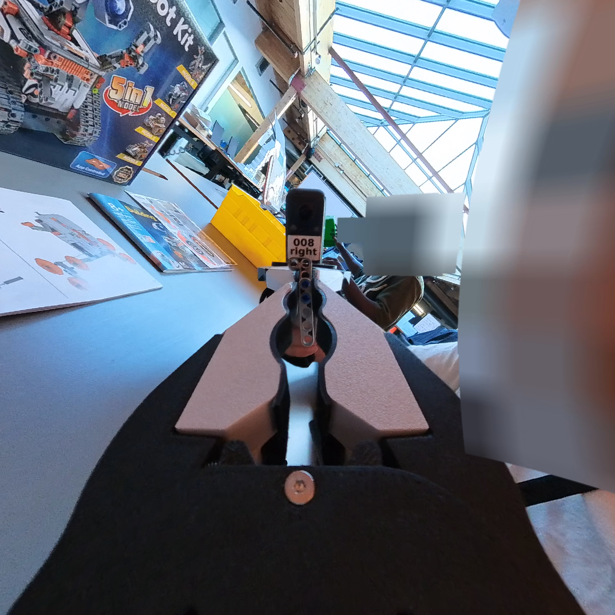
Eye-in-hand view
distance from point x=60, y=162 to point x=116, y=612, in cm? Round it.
41 centimetres
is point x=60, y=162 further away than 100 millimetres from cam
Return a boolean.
True
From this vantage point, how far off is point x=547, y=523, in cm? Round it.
21 centimetres
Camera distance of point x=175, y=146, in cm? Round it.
303 centimetres
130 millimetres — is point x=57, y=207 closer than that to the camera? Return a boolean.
False
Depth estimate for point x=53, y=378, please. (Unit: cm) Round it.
14 centimetres
